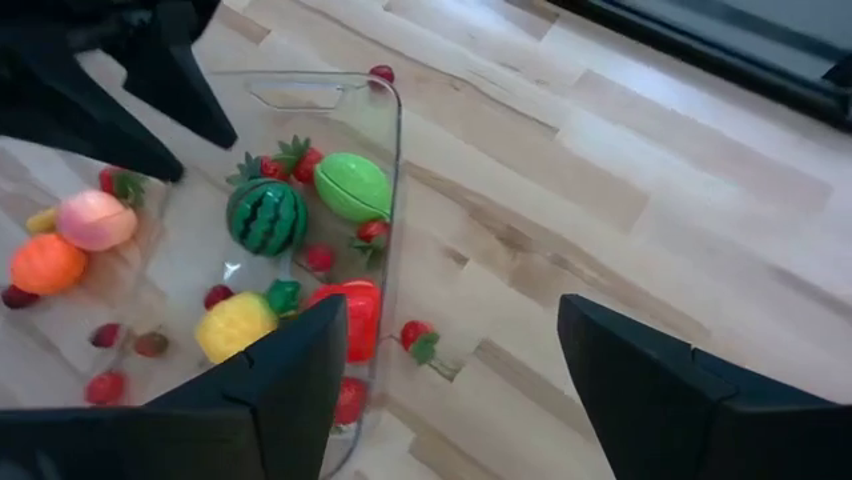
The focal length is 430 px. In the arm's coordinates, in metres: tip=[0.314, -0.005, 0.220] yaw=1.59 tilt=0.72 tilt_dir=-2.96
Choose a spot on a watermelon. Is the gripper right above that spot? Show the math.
Watermelon: at (268, 216)
Spot straight below the gripper: (481, 369)
Error right in the image ≈ -0.153 m
Error up in the image ≈ 0.106 m
Image right, in the arm's axes = (cos(yaw), sin(yaw)) = (cos(1.59), sin(1.59)) = (-0.019, 1.000)
Image up, in the arm's axes = (-sin(yaw), cos(yaw)) = (-1.000, -0.019)
Move = error right × image right + error up × image up = -0.153 × (-0.019, 1.000) + 0.106 × (-1.000, -0.019) = (-0.103, -0.155) m
New position = tip + move = (0.314, -0.005) + (-0.103, -0.155) = (0.211, -0.160) m
Distance to move = √((-0.103)² + (-0.155)²) = 0.186 m
Lined up (within 0.02 m)? 0.186 ≥ 0.02, so no
